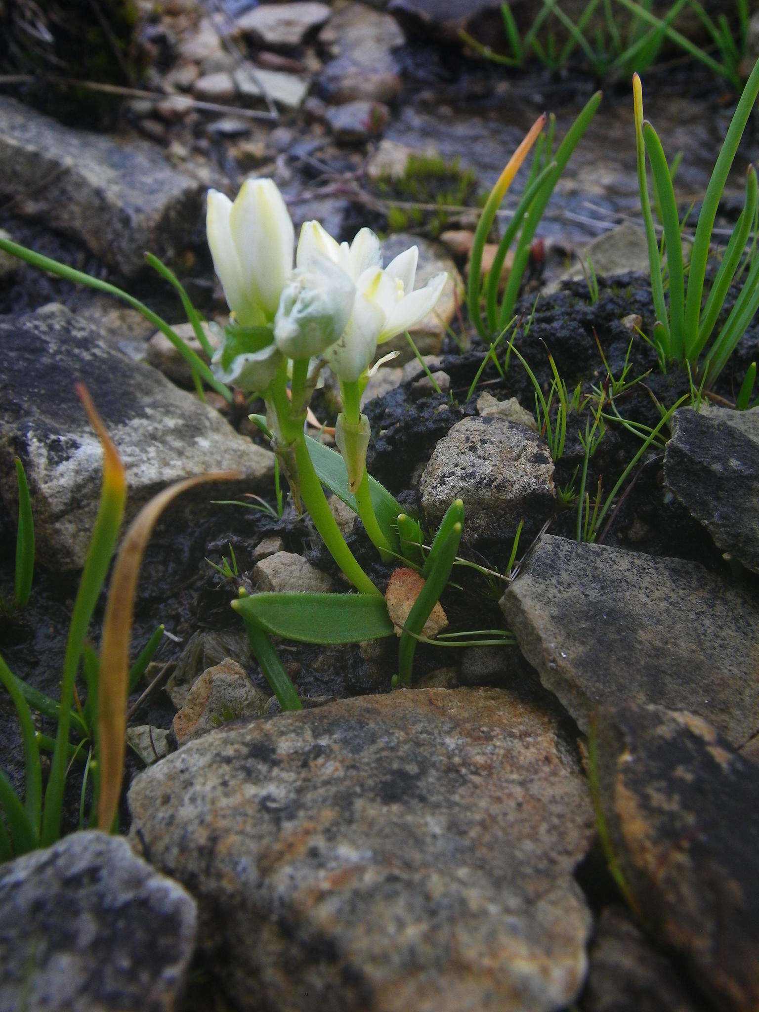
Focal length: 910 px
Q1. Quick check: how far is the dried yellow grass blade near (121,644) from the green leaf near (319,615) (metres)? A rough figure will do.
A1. I'd say 0.07 m.

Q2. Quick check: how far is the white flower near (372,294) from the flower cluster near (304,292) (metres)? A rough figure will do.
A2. I'd say 0.02 m.

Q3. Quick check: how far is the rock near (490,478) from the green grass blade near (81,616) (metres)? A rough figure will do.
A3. I'd say 0.11 m.

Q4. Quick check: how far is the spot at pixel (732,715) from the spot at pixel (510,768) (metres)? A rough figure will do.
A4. I'd say 0.05 m.

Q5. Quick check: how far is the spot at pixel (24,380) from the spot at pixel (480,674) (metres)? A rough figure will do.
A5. I'd say 0.17 m.

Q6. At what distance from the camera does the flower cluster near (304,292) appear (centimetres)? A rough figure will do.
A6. Somewhere near 18 cm.

